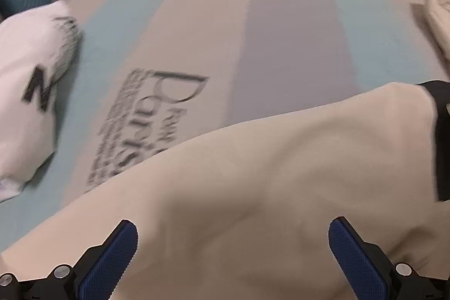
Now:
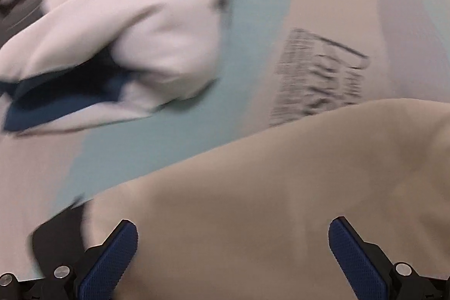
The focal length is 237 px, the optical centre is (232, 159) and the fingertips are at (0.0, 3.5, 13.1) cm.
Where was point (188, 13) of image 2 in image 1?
out of view
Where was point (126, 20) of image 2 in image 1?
out of view
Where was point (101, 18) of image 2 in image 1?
out of view
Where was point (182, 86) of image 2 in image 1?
[19, 176]
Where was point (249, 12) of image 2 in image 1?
[97, 65]
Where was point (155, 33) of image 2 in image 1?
out of view
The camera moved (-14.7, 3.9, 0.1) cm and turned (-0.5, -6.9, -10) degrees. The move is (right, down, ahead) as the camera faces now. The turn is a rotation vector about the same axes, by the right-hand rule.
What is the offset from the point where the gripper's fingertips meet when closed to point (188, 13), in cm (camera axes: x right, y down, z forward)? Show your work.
Match in image 1: out of view, so can't triangulate
Estimated depth ≈ 18.5 cm
Right of the camera ≈ -4.1 cm
Down from the camera ≈ -13.4 cm
Offset = (right, down, depth) − fingertips = (-4.1, -13.4, 18.5) − (0.0, 3.5, 13.1) = (-4.1, -16.9, 5.4) cm
Between the fingers? no
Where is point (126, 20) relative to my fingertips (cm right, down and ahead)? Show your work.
Match in image 1: out of view, so can't triangulate
Estimated depth ≈ 16.0 cm
Right of the camera ≈ -8.9 cm
Down from the camera ≈ -11.7 cm
Offset = (right, down, depth) − fingertips = (-8.9, -11.7, 16.0) − (0.0, 3.5, 13.1) = (-8.9, -15.2, 2.9) cm
Between the fingers? no
